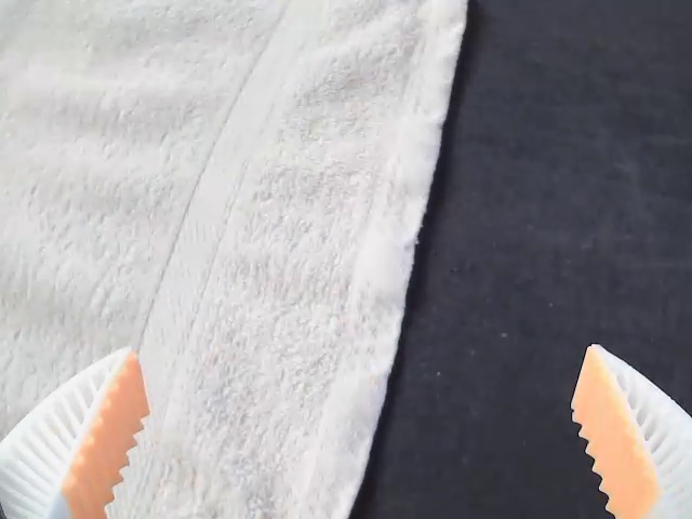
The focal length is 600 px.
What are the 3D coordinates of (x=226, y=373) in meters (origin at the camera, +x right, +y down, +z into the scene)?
(-0.043, 0.034, 0.194)

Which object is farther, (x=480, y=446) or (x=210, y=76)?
(x=210, y=76)

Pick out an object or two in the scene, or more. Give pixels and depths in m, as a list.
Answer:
- towel [293, 237]: 0.211 m

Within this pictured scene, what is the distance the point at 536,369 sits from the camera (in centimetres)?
19.3

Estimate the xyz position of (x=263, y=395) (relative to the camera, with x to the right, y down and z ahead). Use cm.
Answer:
(-3.0, 4.0, 19.1)

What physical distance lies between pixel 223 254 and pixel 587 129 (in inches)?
6.13

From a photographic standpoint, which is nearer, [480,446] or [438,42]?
[480,446]

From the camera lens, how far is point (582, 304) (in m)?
0.200

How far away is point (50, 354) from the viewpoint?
19.6 cm

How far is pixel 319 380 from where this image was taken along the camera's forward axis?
0.633 feet

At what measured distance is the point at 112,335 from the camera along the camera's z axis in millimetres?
199

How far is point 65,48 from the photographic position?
25.5 centimetres

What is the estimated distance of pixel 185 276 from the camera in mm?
207

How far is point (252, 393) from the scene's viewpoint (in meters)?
0.191

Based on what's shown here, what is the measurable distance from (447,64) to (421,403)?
141 millimetres

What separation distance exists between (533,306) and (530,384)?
0.092 ft
